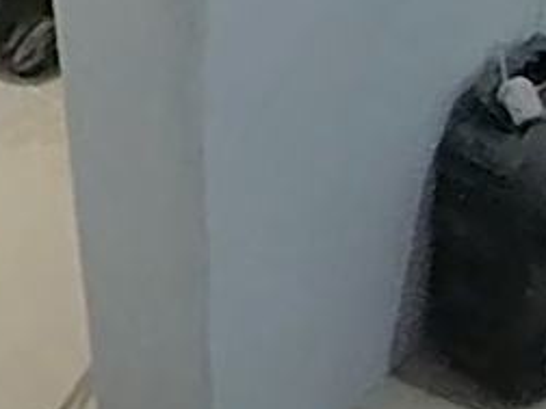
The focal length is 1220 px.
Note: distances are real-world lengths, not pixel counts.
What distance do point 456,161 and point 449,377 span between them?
9.30 inches

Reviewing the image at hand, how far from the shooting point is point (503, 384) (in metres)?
1.09

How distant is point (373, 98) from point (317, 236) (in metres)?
0.13

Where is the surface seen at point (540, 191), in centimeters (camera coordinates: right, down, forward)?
(21.8, -1.0, 97.8)

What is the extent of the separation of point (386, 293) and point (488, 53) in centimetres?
22.6

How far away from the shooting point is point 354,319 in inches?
41.62

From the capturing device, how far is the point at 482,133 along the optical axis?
99.9cm

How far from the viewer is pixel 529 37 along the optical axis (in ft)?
3.37

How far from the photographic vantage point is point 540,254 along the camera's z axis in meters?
1.03

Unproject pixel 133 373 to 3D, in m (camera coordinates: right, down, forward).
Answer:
(-0.118, 0.143, 1.049)

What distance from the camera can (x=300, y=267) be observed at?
1043 millimetres

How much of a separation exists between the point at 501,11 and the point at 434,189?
0.532 ft

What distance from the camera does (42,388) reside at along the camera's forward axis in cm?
113.9

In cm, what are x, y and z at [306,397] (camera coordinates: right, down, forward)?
(2.9, 16.6, 105.1)

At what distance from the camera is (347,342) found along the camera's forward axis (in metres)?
1.06

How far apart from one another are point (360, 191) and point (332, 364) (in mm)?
153

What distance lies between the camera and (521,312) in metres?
1.06

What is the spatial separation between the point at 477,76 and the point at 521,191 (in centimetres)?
10.7
